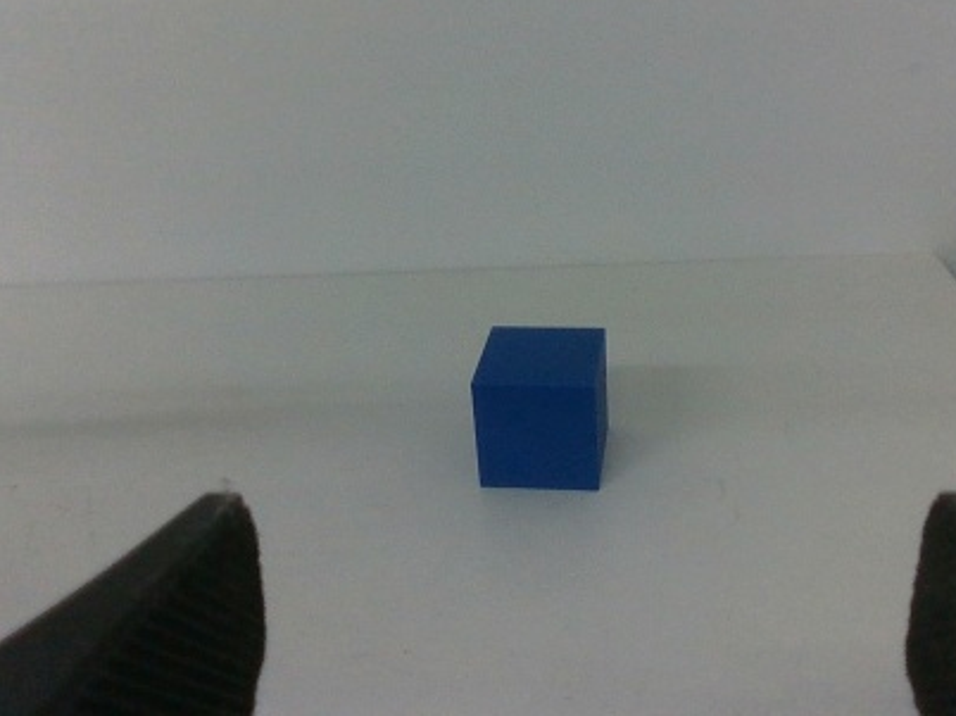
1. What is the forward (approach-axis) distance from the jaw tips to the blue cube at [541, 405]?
Approximately 281 mm
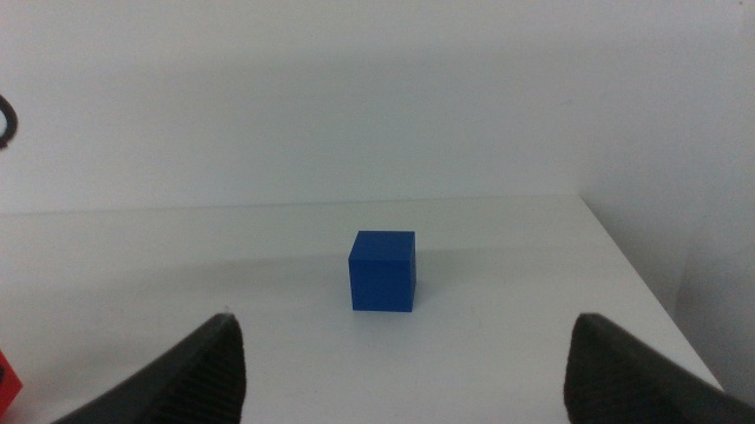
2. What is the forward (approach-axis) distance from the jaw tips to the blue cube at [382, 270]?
Approximately 283 mm
